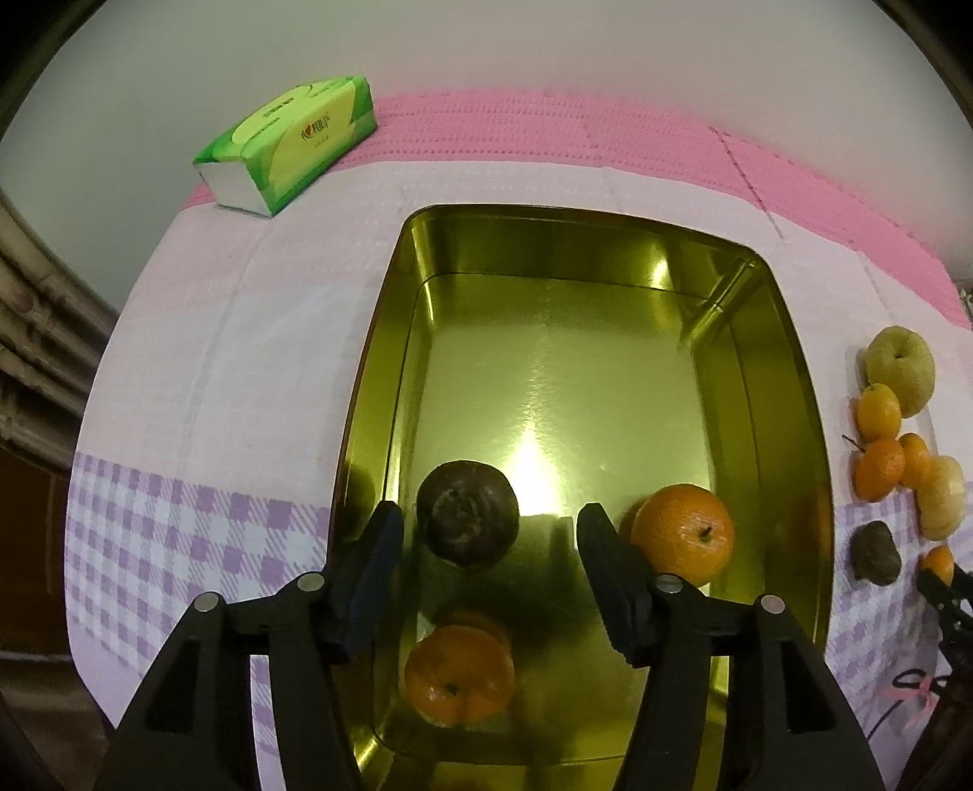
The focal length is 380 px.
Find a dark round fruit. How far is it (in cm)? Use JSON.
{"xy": [467, 512], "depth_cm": 12.4}
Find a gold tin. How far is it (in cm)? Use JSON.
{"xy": [606, 358], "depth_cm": 17.0}
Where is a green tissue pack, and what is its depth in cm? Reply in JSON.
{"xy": [261, 163], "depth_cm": 17.9}
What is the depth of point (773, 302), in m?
0.134
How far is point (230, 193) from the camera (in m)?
0.208
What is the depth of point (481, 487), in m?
0.125
